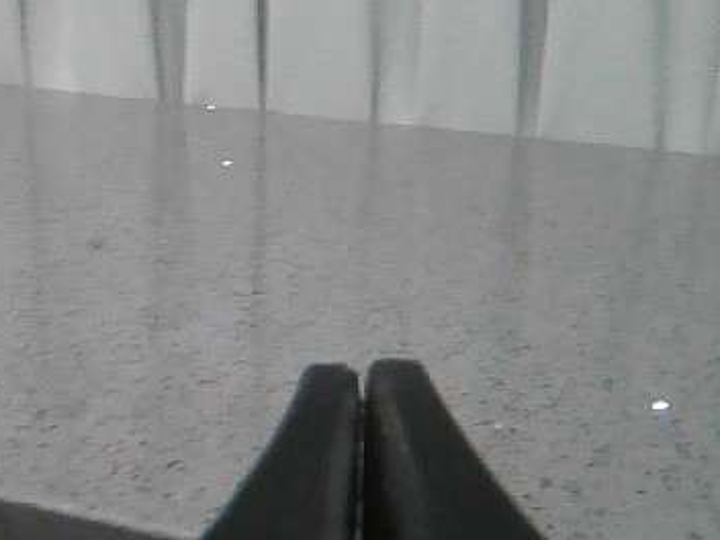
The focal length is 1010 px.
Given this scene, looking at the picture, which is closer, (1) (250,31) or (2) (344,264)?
(2) (344,264)

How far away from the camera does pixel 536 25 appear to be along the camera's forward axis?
0.88 metres

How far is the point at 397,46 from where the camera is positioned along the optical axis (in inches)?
36.27

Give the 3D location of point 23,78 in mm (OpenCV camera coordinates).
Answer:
(-358, -203, 1050)

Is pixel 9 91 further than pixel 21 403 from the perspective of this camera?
Yes

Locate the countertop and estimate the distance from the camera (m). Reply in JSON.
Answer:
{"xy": [536, 295], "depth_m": 0.557}

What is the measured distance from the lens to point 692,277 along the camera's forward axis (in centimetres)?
59.6

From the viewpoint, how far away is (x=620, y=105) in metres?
0.88

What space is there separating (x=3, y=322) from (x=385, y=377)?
0.43m

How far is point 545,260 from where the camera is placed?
60.7cm

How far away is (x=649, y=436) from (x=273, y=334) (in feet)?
0.58

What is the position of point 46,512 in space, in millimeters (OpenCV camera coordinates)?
(-110, 85, 362)

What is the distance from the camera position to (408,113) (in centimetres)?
93.0

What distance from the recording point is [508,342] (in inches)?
19.63

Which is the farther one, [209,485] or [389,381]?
[209,485]

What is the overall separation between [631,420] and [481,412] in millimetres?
61

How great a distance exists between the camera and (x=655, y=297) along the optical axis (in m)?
0.56
